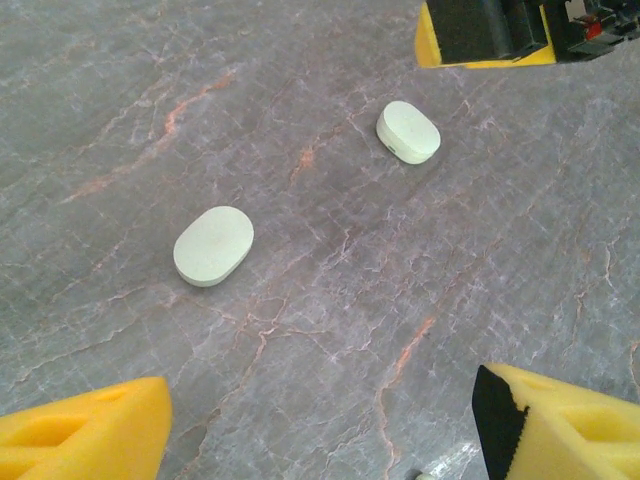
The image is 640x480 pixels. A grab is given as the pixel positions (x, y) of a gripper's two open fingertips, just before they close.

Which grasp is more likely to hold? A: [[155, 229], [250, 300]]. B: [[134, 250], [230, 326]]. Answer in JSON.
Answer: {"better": "A", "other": "slips"}

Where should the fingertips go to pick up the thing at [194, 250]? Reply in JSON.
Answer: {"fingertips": [[181, 223], [248, 280]]}

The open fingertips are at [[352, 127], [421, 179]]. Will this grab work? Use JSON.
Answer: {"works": false, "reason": "slips"}

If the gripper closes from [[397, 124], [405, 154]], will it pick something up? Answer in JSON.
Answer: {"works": false, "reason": "too_narrow"}

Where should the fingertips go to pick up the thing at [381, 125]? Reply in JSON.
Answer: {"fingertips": [[377, 108], [429, 171]]}

